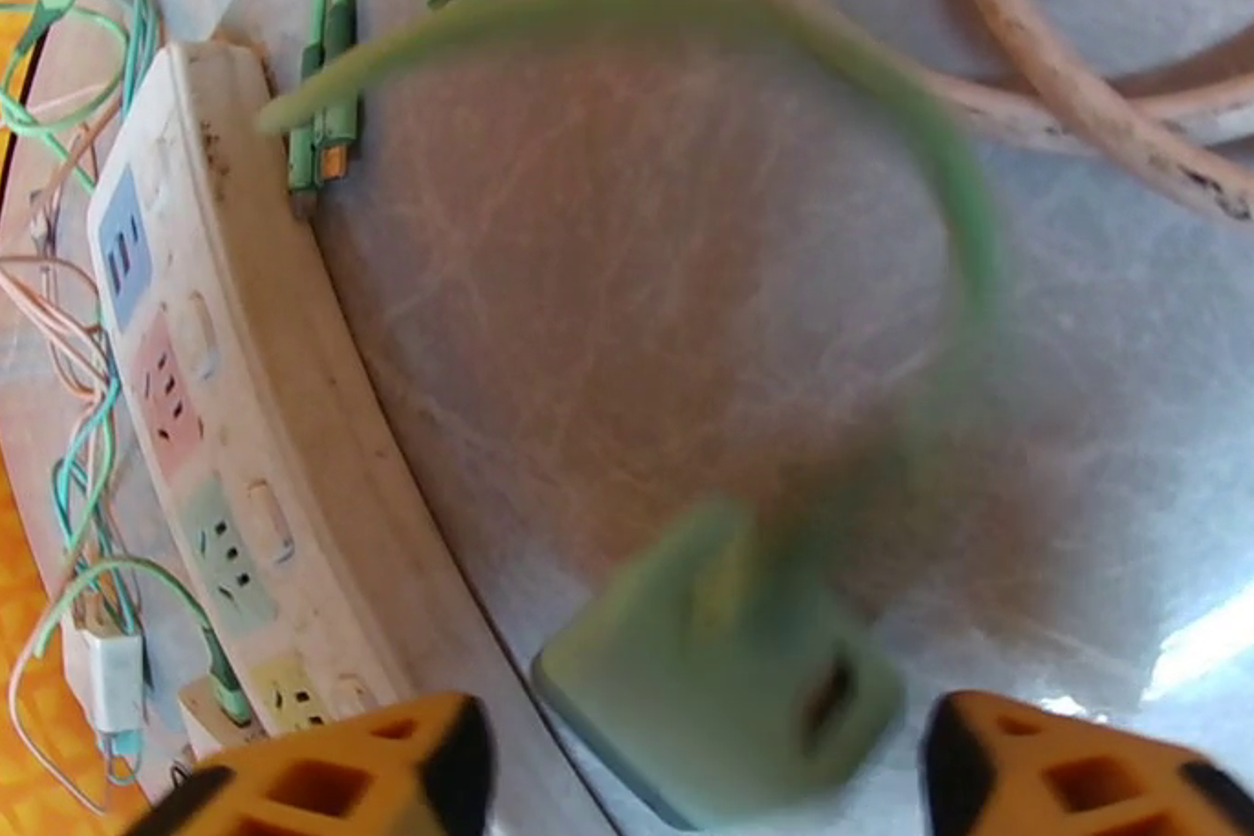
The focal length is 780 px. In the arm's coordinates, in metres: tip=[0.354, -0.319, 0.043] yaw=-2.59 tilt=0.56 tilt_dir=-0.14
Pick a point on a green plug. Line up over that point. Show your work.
Green plug: pixel (718, 666)
Spot straight below the gripper: (739, 683)
Error right in the image ≈ -0.003 m
Error up in the image ≈ 0.002 m
Image right, in the arm's axes = (cos(yaw), sin(yaw)) = (cos(-2.59), sin(-2.59)) = (-0.852, -0.524)
Image up, in the arm's axes = (-sin(yaw), cos(yaw)) = (0.524, -0.852)
Move = error right * image right + error up * image up = -0.003 * (-0.852, -0.524) + 0.002 * (0.524, -0.852) = (0.004, 0.000) m
Goal = tip + move = (0.354, -0.319) + (0.004, 0.000) = (0.358, -0.319) m
Length of the move = sqrt(0.004^2 + 0.000^2) = 0.004 m
Lined up before moving (within 0.02 m)? 0.004 < 0.02, so yes
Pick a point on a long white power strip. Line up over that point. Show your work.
Long white power strip: pixel (198, 428)
Spot straight below the gripper: (739, 683)
Error right in the image ≈ -0.126 m
Error up in the image ≈ 0.020 m
Image right, in the arm's axes = (cos(yaw), sin(yaw)) = (cos(-2.59), sin(-2.59)) = (-0.852, -0.524)
Image up, in the arm's axes = (-sin(yaw), cos(yaw)) = (0.524, -0.852)
Move = error right * image right + error up * image up = -0.126 * (-0.852, -0.524) + 0.020 * (0.524, -0.852) = (0.118, 0.049) m
Goal = tip + move = (0.354, -0.319) + (0.118, 0.049) = (0.472, -0.270) m
Length of the move = sqrt(0.118^2 + 0.049^2) = 0.128 m
Lined up before moving (within 0.02 m)? 0.128 >= 0.02, so no
